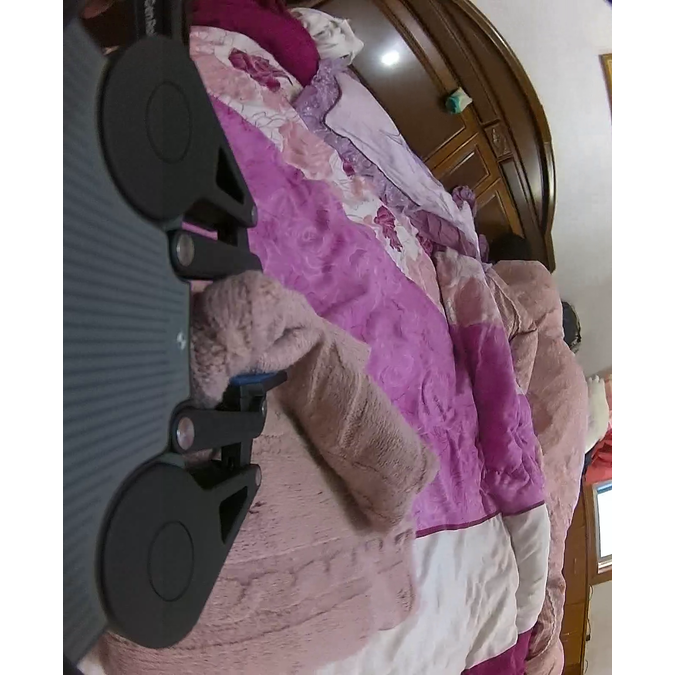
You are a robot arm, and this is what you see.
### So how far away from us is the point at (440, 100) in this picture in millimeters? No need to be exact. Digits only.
796

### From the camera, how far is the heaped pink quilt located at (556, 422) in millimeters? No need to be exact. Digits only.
812

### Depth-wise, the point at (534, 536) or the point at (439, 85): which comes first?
point at (534, 536)

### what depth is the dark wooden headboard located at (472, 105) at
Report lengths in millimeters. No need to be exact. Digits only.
860

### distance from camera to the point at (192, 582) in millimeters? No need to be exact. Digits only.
47

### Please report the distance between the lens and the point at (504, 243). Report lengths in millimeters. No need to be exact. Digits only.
1328

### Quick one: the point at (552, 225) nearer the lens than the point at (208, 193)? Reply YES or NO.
NO

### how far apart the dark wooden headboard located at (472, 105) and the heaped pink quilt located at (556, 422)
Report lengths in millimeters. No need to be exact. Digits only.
1158

